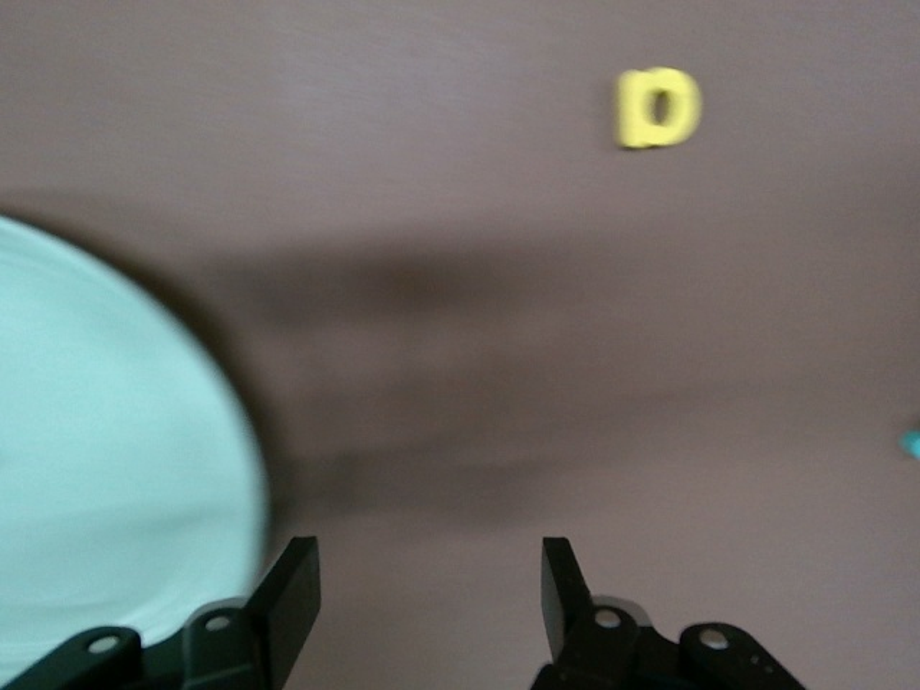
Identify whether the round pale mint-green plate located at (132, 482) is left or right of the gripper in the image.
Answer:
Left
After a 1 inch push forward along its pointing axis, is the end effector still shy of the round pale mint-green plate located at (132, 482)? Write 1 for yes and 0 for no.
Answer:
1
